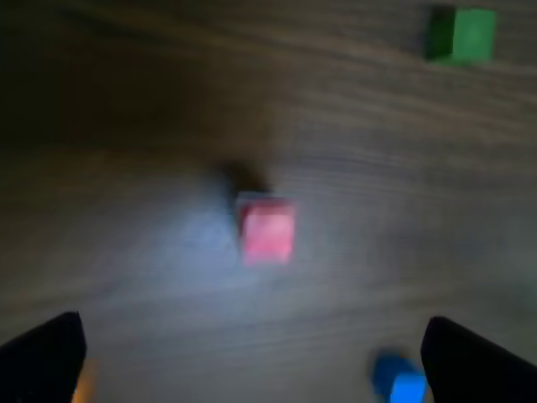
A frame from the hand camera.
I need to move sideways to line up with the red cube @ (265, 228), and the move is 0.3 cm to the right.
